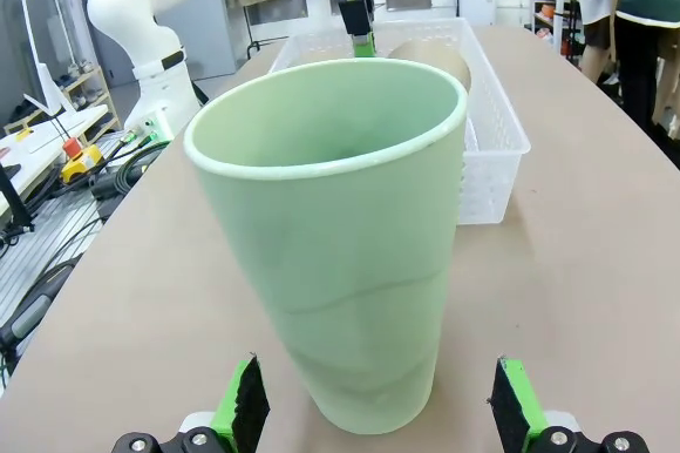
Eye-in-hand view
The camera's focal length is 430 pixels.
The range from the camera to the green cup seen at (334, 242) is 104 millimeters.
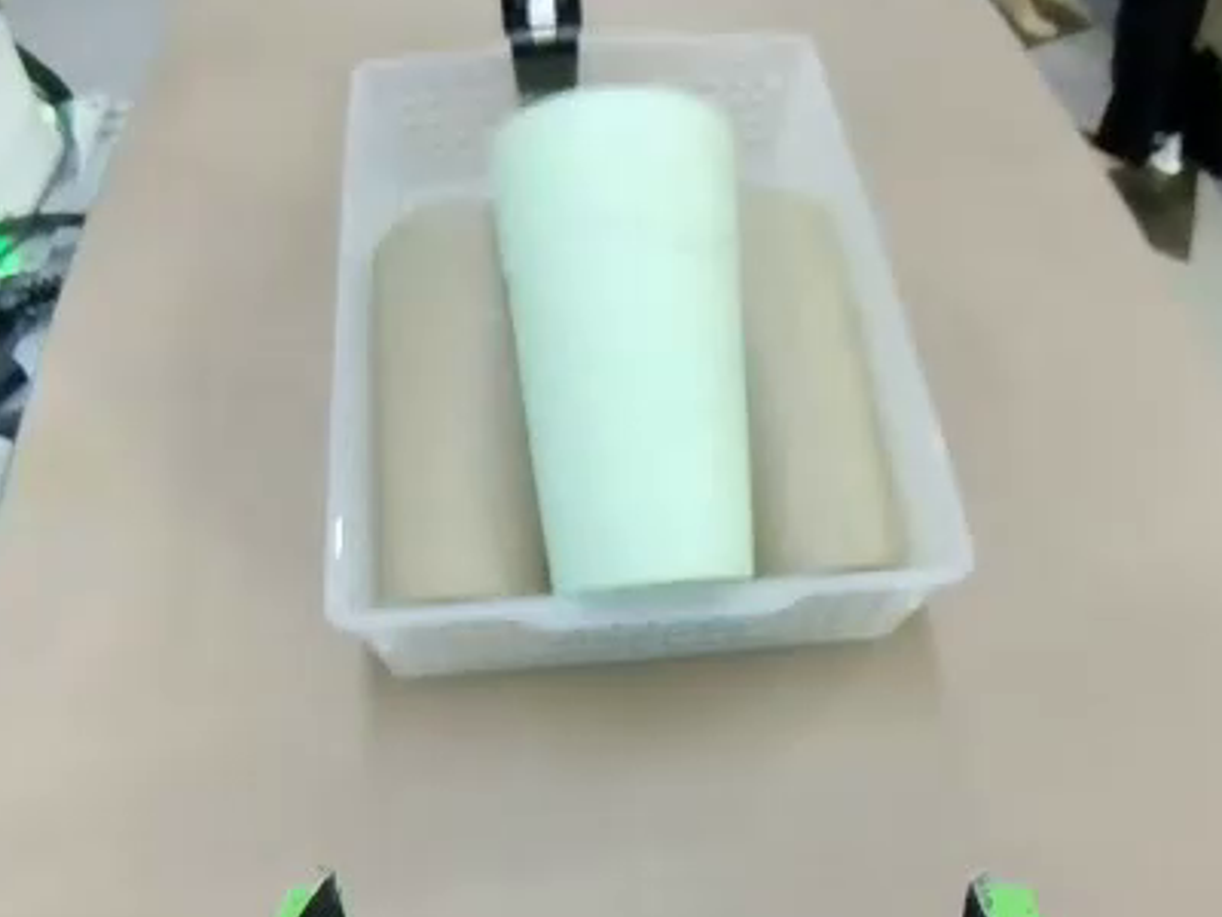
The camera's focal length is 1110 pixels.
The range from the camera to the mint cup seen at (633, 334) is 323 millimeters.
